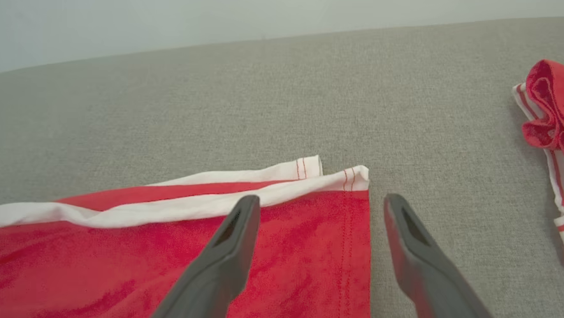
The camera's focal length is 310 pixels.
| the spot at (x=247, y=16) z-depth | 57 cm. |
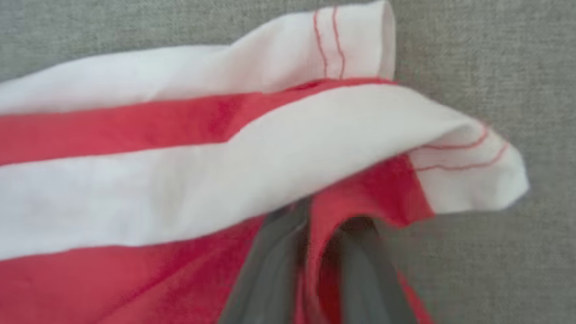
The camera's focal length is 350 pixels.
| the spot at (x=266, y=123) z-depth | 8 cm. |
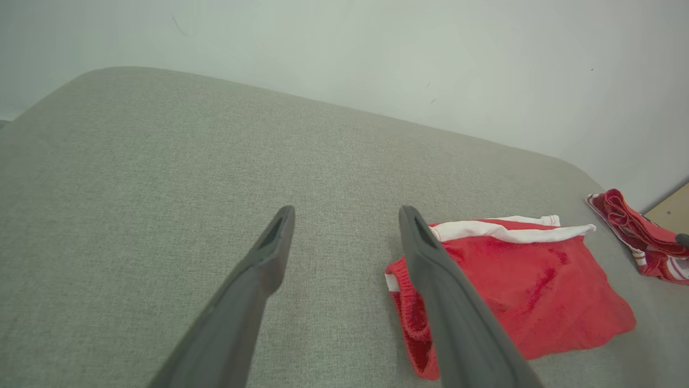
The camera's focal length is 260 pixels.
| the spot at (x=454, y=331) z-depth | 6 cm. |
